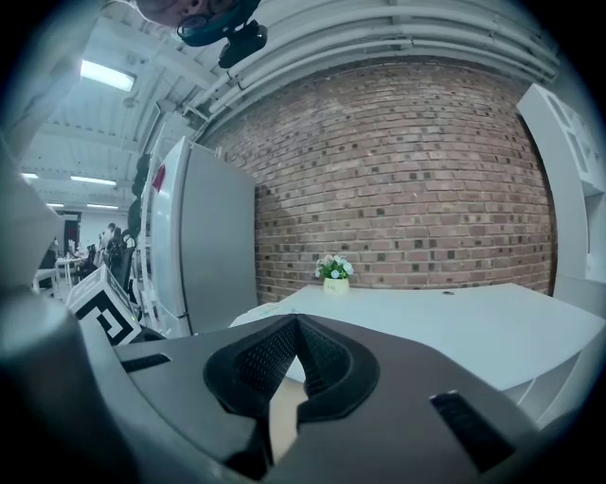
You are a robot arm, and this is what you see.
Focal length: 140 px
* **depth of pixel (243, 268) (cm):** 82.7
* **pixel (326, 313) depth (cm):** 45.8
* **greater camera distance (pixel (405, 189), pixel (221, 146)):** pixel (221, 146)
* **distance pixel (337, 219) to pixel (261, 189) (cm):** 58.3
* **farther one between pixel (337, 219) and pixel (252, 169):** pixel (252, 169)
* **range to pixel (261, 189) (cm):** 96.4
